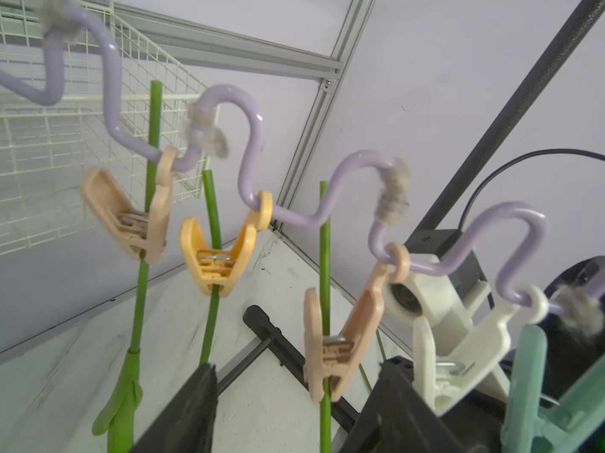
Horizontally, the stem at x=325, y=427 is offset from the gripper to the right.
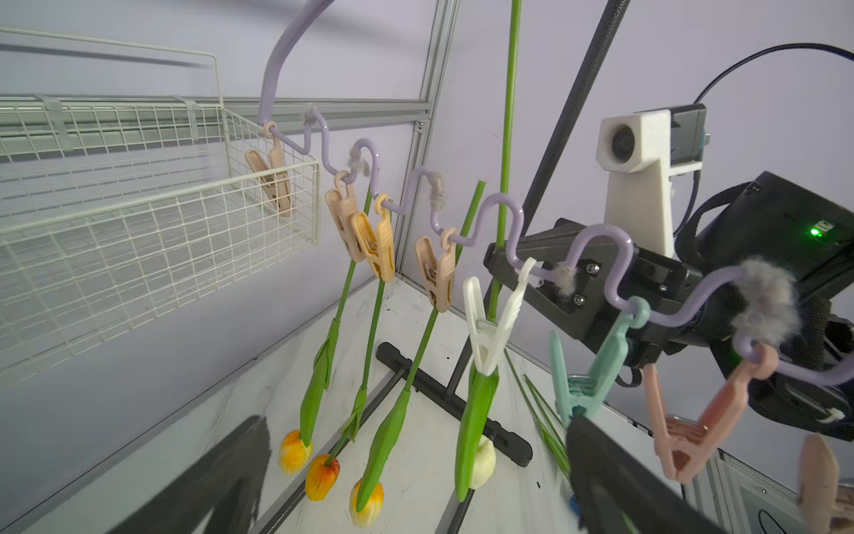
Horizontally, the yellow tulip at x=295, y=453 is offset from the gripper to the left.
